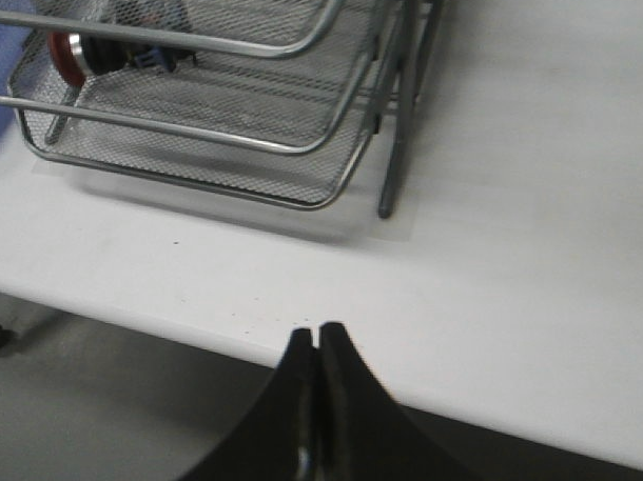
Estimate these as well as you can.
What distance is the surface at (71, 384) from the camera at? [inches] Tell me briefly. The z-distance from the camera to the surface at (71, 384) is 46.0 in.
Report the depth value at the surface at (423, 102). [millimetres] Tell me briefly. The surface at (423, 102) has a depth from the camera of 404 mm.
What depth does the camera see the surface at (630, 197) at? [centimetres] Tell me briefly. The camera is separated from the surface at (630, 197) by 34.8 cm.
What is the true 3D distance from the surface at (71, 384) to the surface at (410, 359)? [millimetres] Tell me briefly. The surface at (410, 359) lies at a distance from the surface at (71, 384) of about 1072 mm.
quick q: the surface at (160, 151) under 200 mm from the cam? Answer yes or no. No
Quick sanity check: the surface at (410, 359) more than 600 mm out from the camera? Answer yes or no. No
